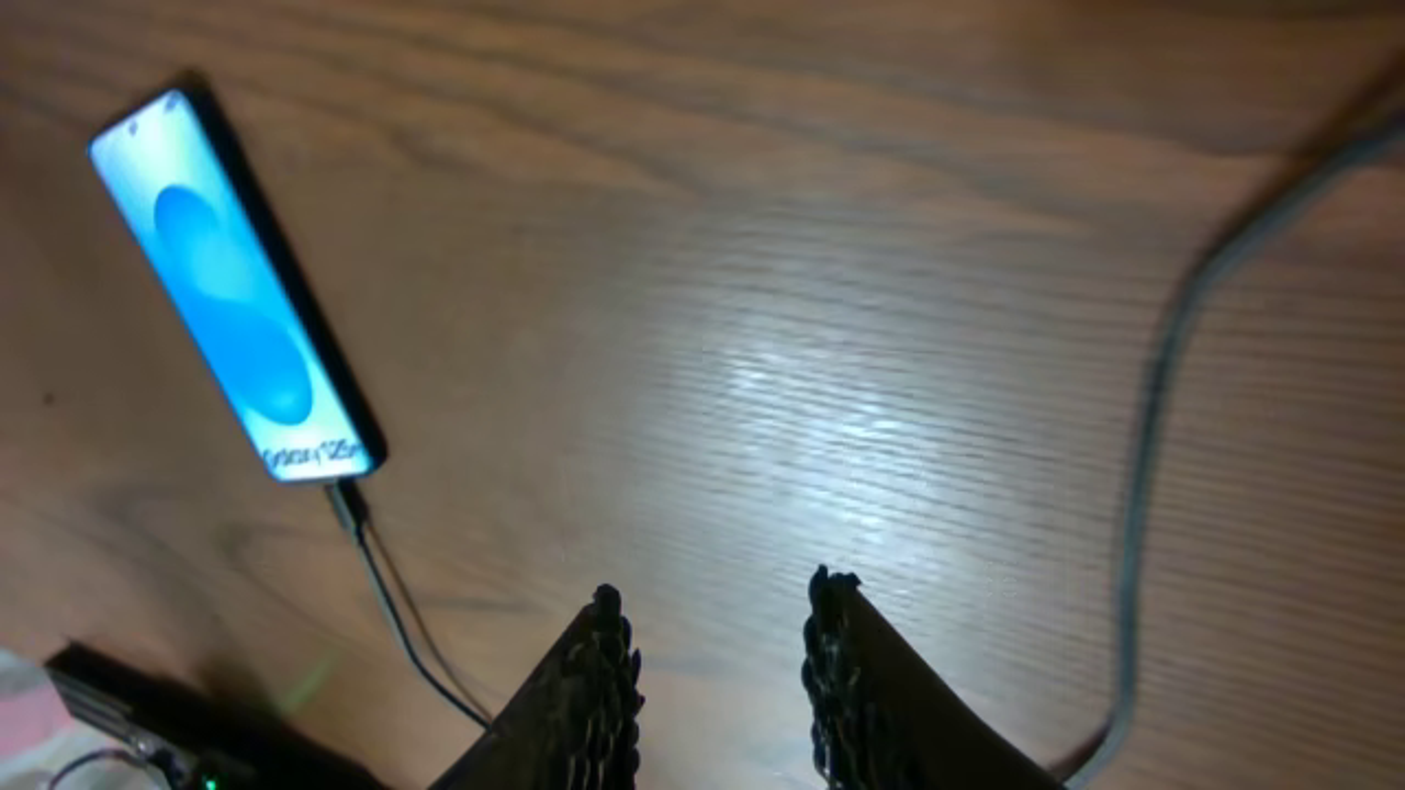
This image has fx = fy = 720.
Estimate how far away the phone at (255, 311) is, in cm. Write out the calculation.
True span ~ 15.5 cm
Edges: (138, 103), (347, 474)
Span in the image = sqrt((347 - 138)**2 + (474 - 103)**2) = 426 px
Depth = focal length * true span / span in the image = 720 * 15.5 / 426 = 26.2 cm
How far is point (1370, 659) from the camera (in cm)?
18.2
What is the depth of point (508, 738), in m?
0.063
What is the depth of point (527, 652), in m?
0.318
